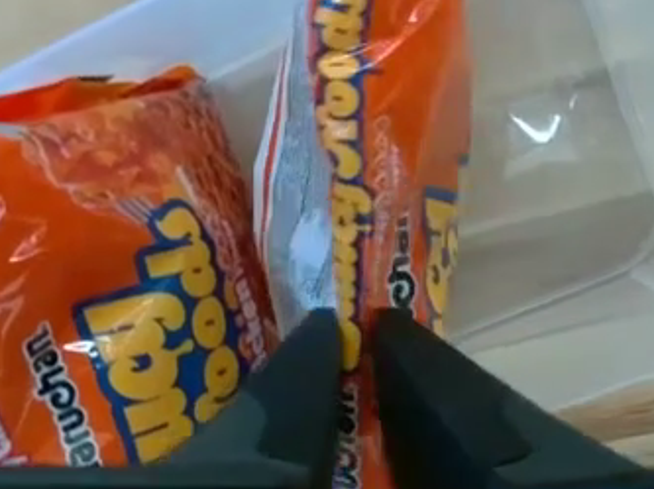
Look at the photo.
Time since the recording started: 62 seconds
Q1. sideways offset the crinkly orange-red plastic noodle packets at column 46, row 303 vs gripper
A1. Left 6.1 cm.

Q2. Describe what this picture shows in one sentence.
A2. A dark gripper is closing on one of two orange Maruchan noodle packets that sit in a translucent plastic container.

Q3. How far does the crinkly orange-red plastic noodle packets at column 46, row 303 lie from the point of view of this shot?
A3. About 12.6 cm.

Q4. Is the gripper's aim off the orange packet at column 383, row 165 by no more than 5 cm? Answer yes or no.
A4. Yes.

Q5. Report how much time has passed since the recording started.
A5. 62 seconds have passed since the recording started.

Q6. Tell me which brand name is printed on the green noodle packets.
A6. The packets are orange; the brand is Maruchan.

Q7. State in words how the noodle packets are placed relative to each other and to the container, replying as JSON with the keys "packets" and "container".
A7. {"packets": "one packet is next to the other", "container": "both packets are in the translucent container"}

